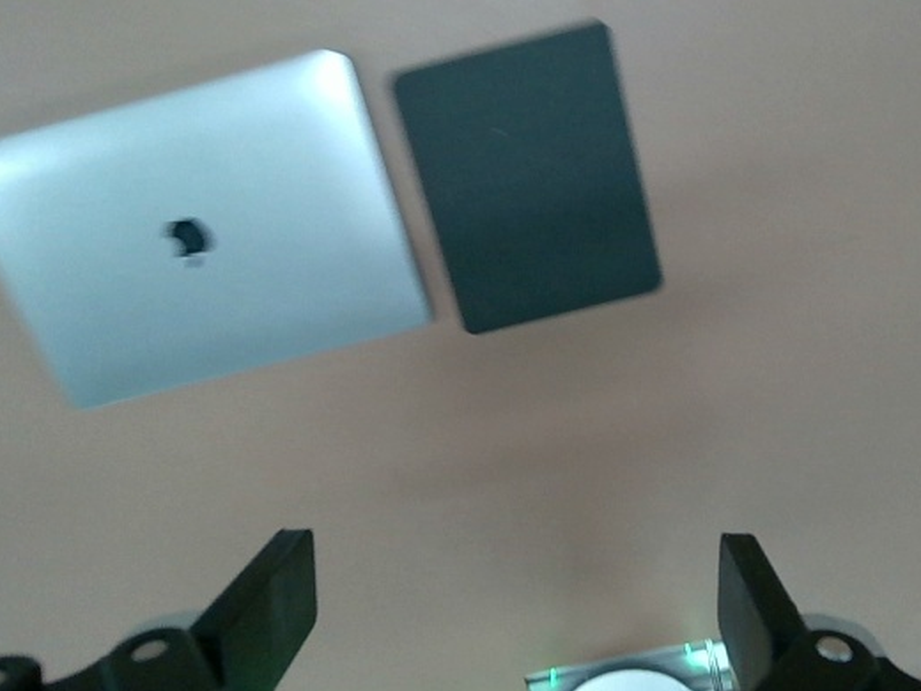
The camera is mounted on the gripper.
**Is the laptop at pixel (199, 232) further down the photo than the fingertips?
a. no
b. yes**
a. no

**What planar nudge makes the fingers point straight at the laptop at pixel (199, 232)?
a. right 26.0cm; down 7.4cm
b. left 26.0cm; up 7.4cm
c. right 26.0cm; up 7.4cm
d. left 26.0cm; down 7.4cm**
b. left 26.0cm; up 7.4cm

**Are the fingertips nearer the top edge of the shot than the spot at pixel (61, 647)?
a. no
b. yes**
b. yes

